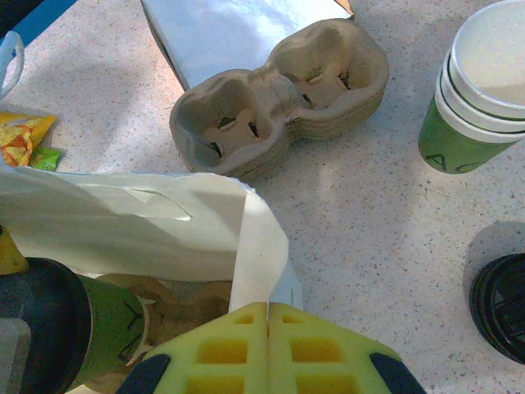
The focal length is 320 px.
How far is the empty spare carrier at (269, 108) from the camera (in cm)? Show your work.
Physical size ≈ 21.5 cm
Opposite edges: (180, 155), (382, 49)
Size in the image = √((382 − 180)² + (155 − 49)²) = 228 px
Distance = focal length × physical size ÷ size in the image = 320 × 21.5 ÷ 228 = 30.2 cm
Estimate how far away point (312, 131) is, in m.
0.312
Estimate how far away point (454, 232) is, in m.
0.314
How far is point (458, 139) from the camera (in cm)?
25.4
